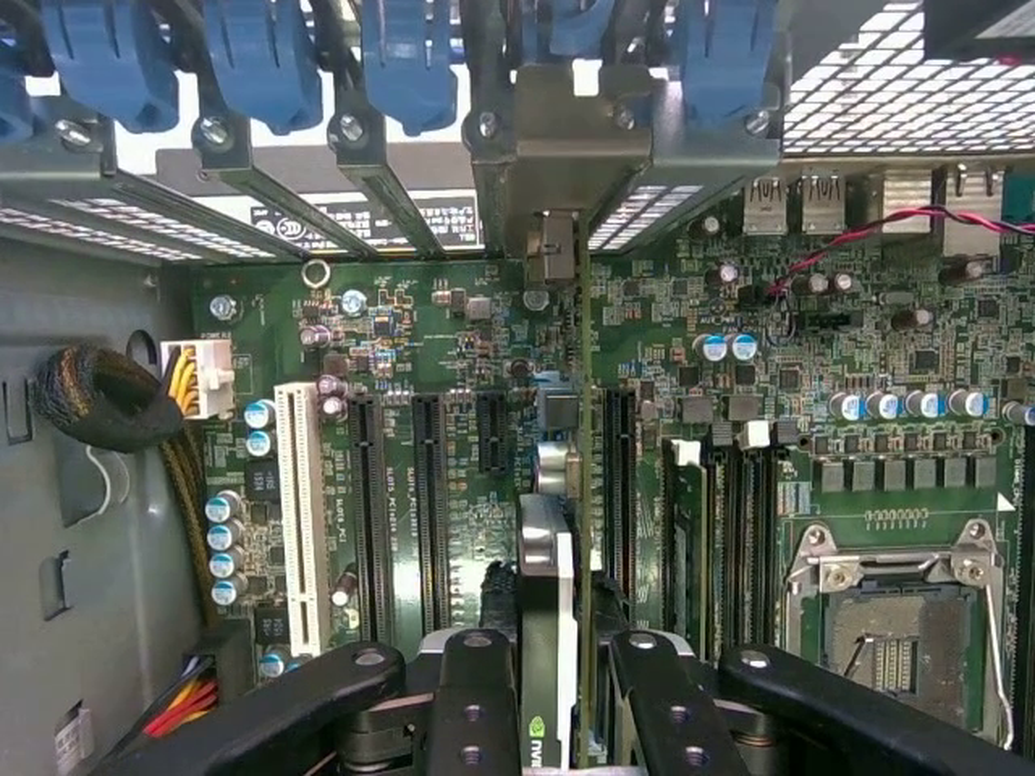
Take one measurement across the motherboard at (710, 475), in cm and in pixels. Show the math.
Real size ≈ 27.5 cm
Opposite edges: (206, 452), (1023, 490)
Size in pixels = √((1023 - 206)² + (490 - 452)²) = 818 px
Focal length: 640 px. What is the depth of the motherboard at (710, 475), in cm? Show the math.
Distance from the camera = focal length × real size / size in pixels = 640 × 27.5 / 818 = 21.5 cm
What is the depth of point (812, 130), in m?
0.147
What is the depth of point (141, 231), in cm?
14.1
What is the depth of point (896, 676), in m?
0.218
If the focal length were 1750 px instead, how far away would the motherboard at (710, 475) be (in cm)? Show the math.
Distance from the camera = focal length × real size / size in pixels = 1750 × 27.5 / 818 = 58.8 cm
